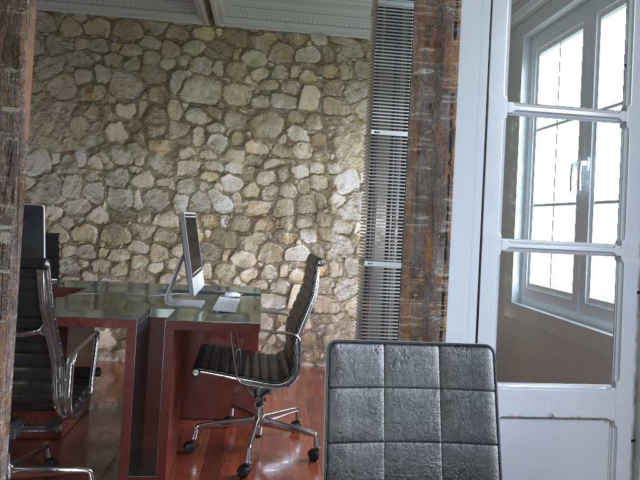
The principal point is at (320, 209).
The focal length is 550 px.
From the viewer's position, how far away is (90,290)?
3.22 meters

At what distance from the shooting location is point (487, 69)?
1.73 metres

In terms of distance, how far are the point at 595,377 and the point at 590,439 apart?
20 centimetres

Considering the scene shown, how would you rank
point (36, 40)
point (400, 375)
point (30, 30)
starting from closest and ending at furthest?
point (400, 375) → point (30, 30) → point (36, 40)

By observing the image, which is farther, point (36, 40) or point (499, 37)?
point (36, 40)

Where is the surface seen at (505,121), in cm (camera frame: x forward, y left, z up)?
(175, -59, 28)

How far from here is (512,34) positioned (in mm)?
1757

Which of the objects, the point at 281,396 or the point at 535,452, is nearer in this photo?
the point at 535,452

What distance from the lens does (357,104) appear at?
4.70 metres

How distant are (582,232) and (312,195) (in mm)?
3025

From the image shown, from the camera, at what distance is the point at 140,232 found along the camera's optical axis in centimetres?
449

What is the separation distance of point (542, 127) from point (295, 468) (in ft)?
6.46

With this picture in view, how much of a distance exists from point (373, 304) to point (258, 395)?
132 cm

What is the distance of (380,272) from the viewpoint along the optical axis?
1705mm

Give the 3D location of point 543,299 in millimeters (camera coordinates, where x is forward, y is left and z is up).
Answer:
(1753, -708, -287)

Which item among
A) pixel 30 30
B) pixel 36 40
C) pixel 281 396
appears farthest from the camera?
pixel 36 40

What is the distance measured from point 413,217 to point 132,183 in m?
3.34

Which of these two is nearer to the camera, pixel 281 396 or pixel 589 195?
pixel 589 195

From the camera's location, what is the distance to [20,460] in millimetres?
2297

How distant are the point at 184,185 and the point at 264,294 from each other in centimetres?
111

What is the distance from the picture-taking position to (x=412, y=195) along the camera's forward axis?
5.56ft

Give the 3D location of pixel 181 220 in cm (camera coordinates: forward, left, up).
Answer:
(271, 68, -6)

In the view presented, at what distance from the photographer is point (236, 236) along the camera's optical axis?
4.58 m
